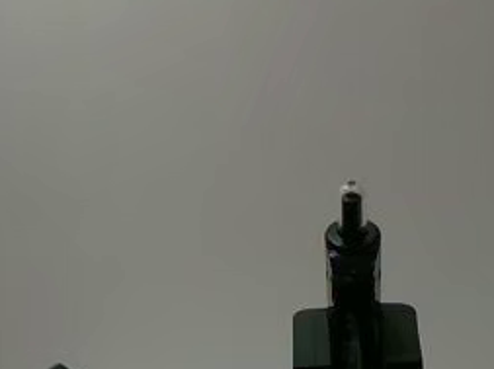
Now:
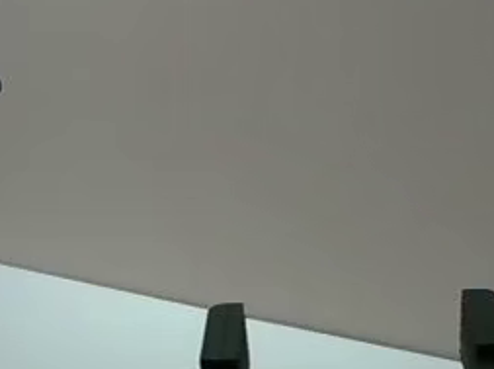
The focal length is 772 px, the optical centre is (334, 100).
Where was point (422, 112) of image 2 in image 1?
out of view
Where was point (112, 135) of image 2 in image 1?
[204, 302]
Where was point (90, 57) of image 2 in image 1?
[170, 234]
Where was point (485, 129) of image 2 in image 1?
out of view
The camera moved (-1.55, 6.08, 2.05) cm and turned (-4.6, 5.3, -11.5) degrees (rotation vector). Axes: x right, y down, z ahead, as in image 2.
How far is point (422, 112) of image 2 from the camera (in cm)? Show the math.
Match in image 1: out of view, so can't triangulate
Estimated depth: about 49.1 cm
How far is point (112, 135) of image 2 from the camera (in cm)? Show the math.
Match in image 1: (204, 302)
Lens distortion: small
With the camera's turn undone = (204, 302) rotated by (4.6, -5.3, 11.5) degrees = (100, 204)
Disparity in y = 204 - 135 = 69 px
Pixels from centre = 204 - 100 = 104 px
Depth = (focal length * move down - pixels from centre * move ahead) / disparity = (772 * 6.08 - 104 * 2.05) / 69 = (4693.76 - 213.2) / 69 = 4480.56 / 69 = 64.9 cm
